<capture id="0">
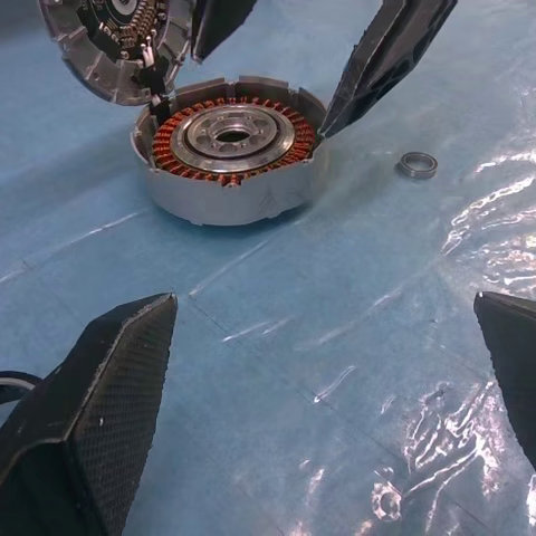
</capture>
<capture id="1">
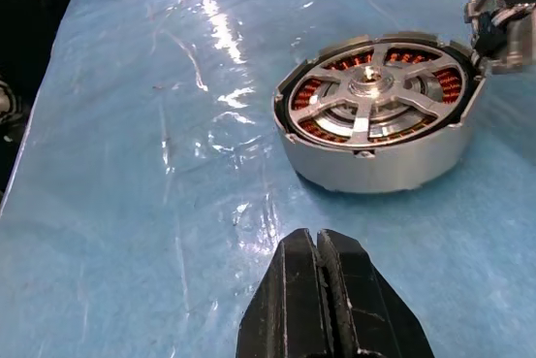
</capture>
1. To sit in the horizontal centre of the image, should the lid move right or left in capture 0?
Left
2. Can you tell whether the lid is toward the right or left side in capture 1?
Right
